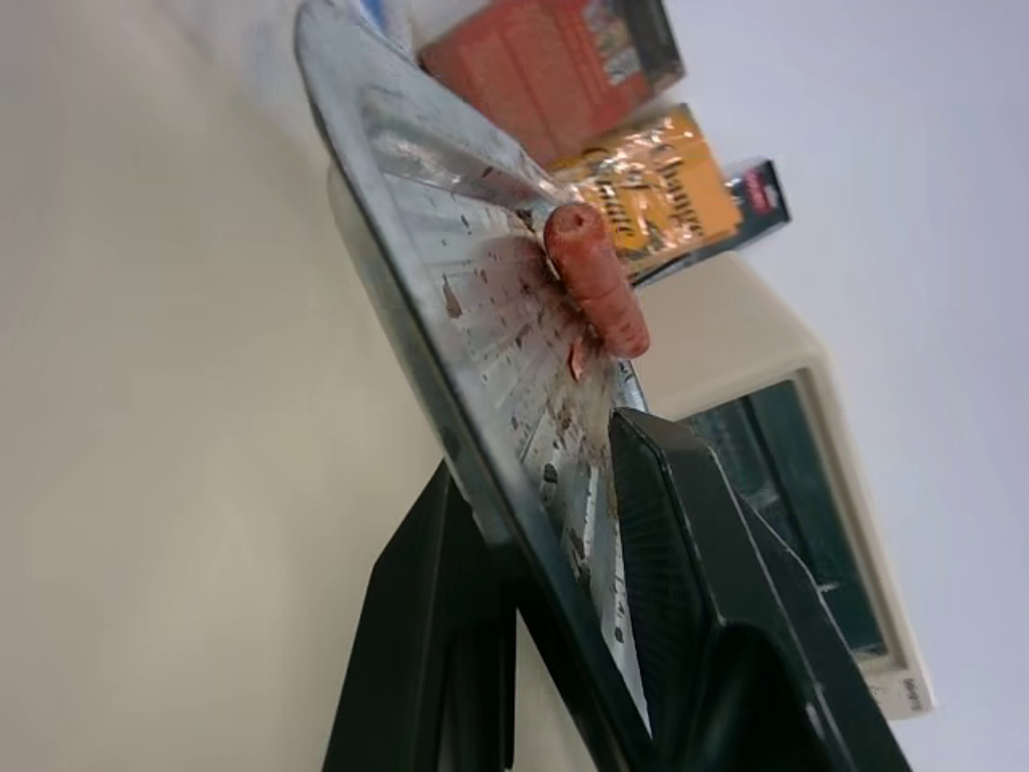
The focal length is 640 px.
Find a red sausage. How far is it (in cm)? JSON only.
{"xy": [581, 248], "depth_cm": 13.1}
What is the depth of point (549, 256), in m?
0.138
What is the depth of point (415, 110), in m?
0.096
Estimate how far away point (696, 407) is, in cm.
35.2
